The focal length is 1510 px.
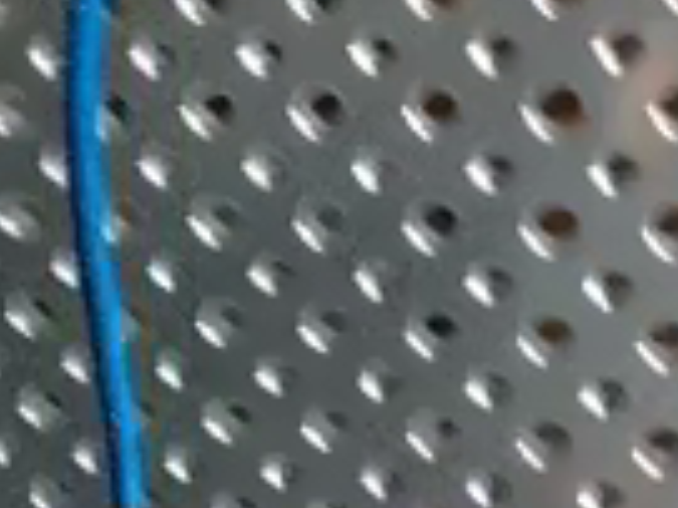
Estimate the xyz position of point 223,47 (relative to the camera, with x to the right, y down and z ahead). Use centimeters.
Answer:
(-2.1, -3.6, 27.4)

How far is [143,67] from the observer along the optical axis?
0.279 m

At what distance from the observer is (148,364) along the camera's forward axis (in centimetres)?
29.7

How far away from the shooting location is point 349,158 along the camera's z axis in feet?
0.906

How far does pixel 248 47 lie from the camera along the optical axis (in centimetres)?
27.5

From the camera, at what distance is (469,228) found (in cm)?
27.6

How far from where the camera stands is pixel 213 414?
29.9 cm

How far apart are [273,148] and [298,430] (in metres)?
0.056

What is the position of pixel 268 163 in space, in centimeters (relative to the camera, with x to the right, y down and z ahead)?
(-1.3, -1.7, 28.2)

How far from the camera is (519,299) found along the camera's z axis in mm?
278

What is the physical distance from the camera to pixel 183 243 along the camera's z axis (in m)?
0.287

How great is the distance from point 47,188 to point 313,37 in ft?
0.196

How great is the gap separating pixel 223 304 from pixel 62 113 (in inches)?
1.85

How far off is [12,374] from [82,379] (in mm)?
15

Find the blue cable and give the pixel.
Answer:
(97, 233)
